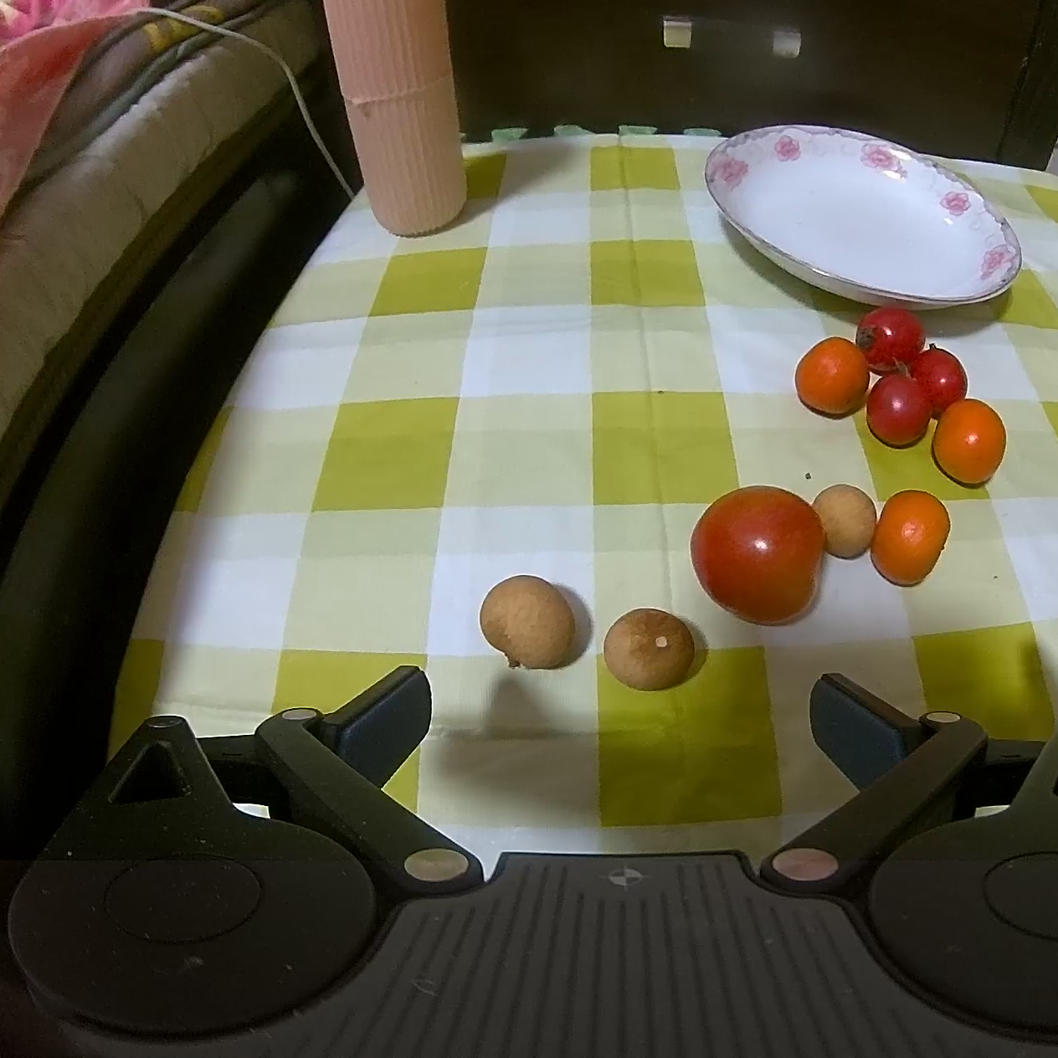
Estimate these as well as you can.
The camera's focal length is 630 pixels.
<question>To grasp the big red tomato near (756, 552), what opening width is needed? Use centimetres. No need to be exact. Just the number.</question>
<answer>4</answer>
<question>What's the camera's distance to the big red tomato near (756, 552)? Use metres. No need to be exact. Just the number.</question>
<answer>0.18</answer>
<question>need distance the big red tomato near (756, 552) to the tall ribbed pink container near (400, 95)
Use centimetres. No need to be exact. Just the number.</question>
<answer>27</answer>
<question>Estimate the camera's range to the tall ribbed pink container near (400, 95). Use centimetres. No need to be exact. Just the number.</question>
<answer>23</answer>
